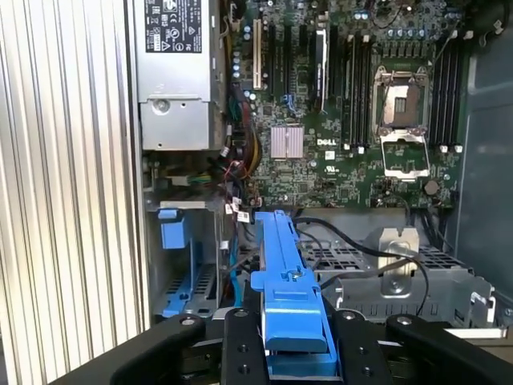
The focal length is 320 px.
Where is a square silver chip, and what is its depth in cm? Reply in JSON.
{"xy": [285, 138], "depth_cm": 44.2}
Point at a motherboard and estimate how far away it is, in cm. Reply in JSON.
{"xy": [351, 83], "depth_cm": 43.2}
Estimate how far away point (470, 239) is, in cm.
43.5
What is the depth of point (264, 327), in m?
0.098
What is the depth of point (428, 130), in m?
0.447
